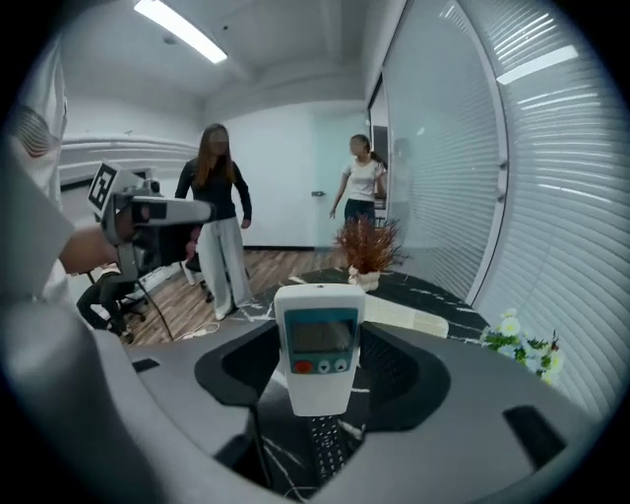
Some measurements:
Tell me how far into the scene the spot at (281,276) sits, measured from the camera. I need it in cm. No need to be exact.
203 centimetres

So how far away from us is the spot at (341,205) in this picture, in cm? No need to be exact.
232 centimetres

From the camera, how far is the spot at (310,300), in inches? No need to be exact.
3 inches

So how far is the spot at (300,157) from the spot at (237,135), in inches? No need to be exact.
51 inches

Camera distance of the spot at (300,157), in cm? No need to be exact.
211 centimetres

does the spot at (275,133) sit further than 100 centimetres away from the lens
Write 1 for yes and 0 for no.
1

